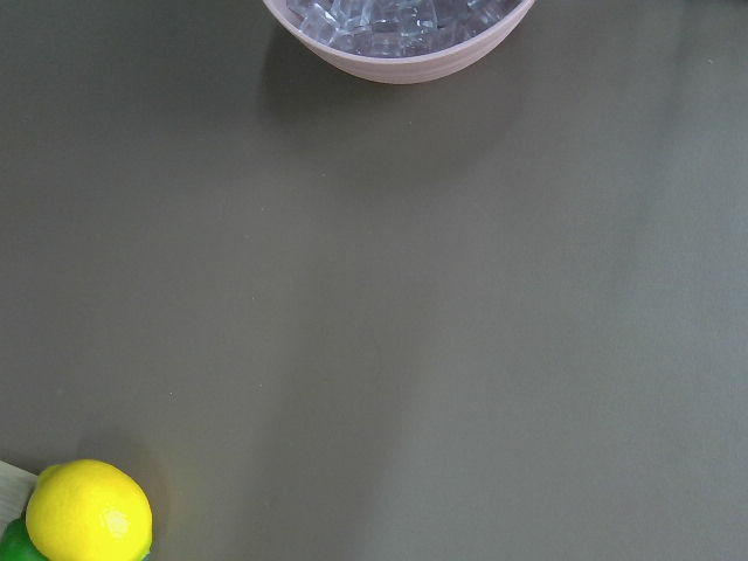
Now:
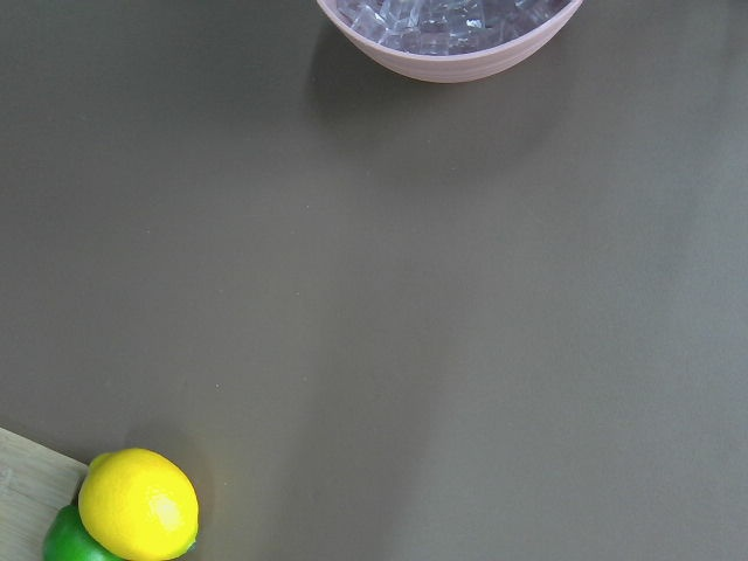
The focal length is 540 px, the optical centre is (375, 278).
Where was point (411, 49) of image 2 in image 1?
[363, 50]
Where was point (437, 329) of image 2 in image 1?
[394, 333]
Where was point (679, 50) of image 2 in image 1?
[633, 51]
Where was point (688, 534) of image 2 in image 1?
[640, 534]
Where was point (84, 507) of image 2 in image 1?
[31, 522]
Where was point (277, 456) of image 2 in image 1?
[233, 464]
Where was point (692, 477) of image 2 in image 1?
[644, 478]
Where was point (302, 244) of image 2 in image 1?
[256, 248]
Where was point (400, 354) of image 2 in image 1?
[356, 359]
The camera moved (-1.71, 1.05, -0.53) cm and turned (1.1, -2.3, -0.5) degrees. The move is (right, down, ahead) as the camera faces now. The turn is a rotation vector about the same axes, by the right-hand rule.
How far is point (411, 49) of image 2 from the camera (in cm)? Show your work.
Match in image 1: (363, 50)
Lens distortion: small
Without the rotation = (363, 50) rotated by (-1.1, 2.3, 0.5) degrees = (387, 62)
Disparity in x = 387 - 411 = -24 px
Pixels from centre = 387 - 375 = 12 px
Depth = (focal length * move right - pixels from centre * move ahead) / disparity = (540 * (-1.71) - 12 * (-0.53)) / (-24) = (-923.4 - (-6.36)) / (-24) = -917.04 / (-24) = 38.2 cm
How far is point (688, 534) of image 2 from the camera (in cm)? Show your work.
Match in image 1: (640, 534)
Lens distortion: small
Without the rotation = (640, 534) rotated by (-1.1, 2.3, 0.5) degrees = (668, 555)
Disparity in y = 555 - 534 = 21 px
Pixels from centre = 555 - 278 = 277 px
Depth = (focal length * move down - pixels from centre * move ahead) / disparity = (540 * 1.05 - 277 * (-0.53)) / 21 = (567 - (-146.81)) / 21 = 713.81 / 21 = 34.0 cm
